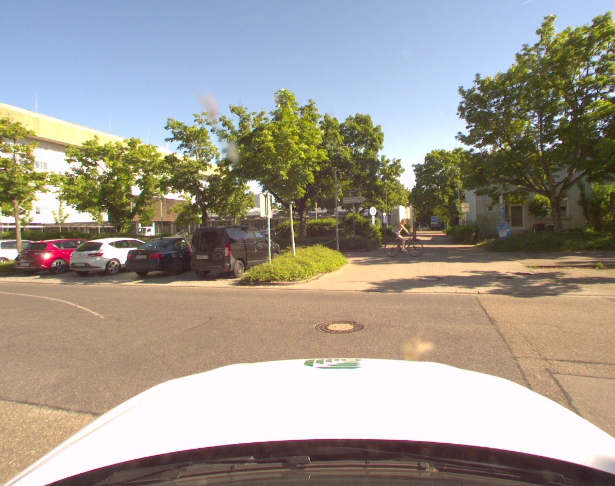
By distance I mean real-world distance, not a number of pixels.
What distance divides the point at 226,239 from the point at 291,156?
3.53 m

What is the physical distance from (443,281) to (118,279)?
11311 millimetres

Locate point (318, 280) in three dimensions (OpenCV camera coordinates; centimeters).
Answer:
(37, 113, 1105)

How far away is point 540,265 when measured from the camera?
38.2 feet

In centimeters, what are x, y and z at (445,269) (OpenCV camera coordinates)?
(474, 89, 1174)

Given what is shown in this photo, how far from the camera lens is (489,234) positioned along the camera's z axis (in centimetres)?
2506

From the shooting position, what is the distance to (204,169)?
24.3m

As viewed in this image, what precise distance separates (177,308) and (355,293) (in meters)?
4.07

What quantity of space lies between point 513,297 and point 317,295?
4.38 m

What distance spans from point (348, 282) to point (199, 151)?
1849 centimetres

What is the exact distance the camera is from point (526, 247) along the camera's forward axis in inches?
633

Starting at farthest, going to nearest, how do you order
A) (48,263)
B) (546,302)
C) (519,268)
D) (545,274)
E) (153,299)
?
1. (48,263)
2. (519,268)
3. (545,274)
4. (153,299)
5. (546,302)

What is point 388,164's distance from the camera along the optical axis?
38375mm

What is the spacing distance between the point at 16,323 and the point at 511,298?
31.8 feet

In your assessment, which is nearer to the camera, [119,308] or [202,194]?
[119,308]

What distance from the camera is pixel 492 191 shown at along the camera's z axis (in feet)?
71.7

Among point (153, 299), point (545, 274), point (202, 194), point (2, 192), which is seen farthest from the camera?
point (202, 194)

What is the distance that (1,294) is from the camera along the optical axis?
10.9m

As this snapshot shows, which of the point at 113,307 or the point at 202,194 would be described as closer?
the point at 113,307

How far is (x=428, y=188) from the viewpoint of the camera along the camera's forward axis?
47.3m

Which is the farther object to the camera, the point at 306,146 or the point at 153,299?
the point at 306,146

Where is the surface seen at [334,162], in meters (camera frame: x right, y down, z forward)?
(1.70, -4.86, 21.10)

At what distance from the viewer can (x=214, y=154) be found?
2613cm
